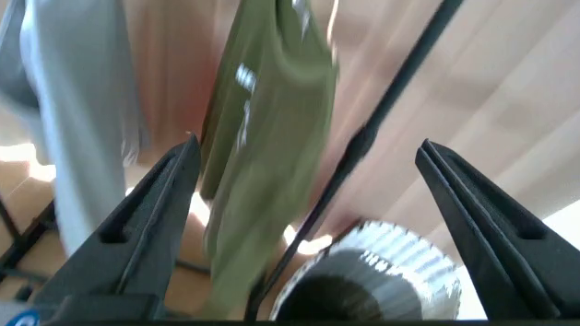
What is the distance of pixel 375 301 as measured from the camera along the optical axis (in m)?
0.992

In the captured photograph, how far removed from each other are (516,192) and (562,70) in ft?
1.346

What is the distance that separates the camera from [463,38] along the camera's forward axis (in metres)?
0.623

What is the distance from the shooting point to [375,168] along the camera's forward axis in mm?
931

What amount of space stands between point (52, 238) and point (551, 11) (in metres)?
1.427

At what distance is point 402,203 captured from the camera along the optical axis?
3.420 ft

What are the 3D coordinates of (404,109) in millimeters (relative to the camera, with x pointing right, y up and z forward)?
(292, 137, 764)

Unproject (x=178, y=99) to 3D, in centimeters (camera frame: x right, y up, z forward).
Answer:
(-30.5, 17.2, 81.8)

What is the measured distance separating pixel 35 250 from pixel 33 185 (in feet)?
0.765

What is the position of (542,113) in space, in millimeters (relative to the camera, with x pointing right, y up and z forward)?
(625, 122, 734)

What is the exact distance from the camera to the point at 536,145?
0.799 m

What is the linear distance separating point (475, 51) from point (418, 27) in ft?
0.474

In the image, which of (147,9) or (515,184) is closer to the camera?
(147,9)

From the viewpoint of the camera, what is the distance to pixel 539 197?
0.888m

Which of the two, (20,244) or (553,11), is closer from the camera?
(553,11)

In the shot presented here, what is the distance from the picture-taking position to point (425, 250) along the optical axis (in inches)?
33.44

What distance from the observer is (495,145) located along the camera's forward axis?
2.677 feet

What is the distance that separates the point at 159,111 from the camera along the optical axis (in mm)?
862

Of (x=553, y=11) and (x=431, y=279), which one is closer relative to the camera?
(x=553, y=11)

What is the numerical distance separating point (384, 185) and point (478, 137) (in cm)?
30.0

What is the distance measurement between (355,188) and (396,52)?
1.577ft
